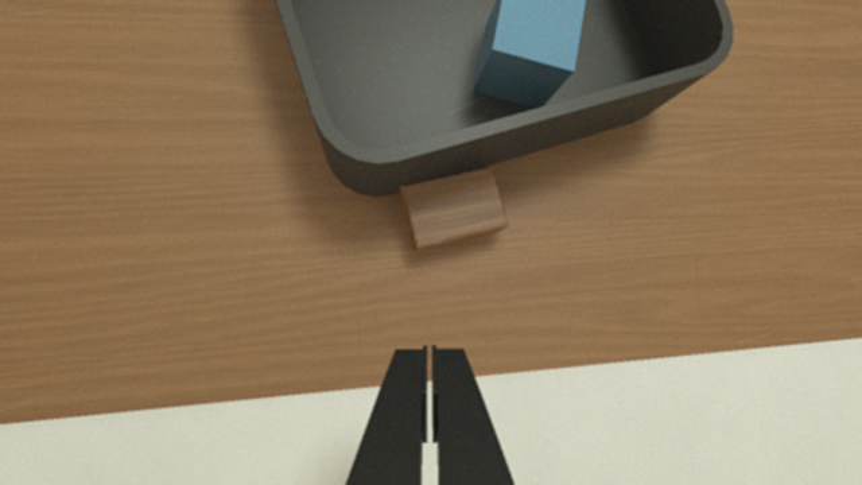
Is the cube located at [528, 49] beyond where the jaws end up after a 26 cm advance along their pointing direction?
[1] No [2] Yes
1
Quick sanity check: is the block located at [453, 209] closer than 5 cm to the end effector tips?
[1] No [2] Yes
1
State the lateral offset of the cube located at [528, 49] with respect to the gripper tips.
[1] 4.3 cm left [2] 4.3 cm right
2
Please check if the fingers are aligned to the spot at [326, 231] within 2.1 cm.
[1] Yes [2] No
2
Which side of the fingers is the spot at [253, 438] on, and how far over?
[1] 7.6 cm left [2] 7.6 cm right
1
